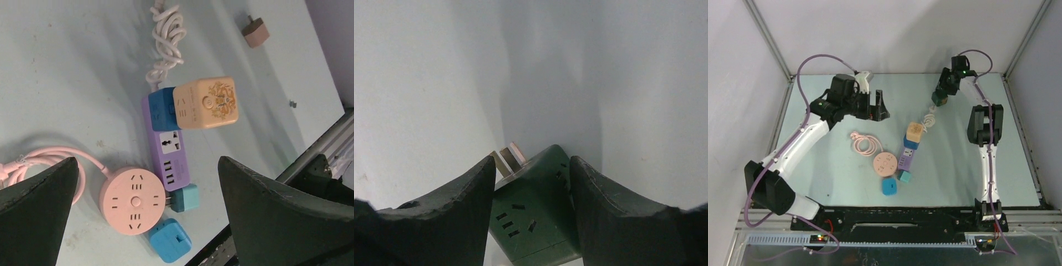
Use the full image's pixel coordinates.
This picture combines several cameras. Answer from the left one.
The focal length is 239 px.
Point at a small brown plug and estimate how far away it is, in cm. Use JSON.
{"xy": [254, 31], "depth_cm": 47.1}
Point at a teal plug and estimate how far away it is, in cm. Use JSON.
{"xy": [184, 198], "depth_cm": 39.7}
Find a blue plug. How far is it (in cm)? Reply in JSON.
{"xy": [169, 240], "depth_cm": 38.7}
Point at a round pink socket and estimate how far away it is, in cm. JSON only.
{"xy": [135, 201], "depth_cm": 35.9}
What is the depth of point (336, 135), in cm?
61.4
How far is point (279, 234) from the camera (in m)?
0.079
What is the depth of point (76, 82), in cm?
35.7
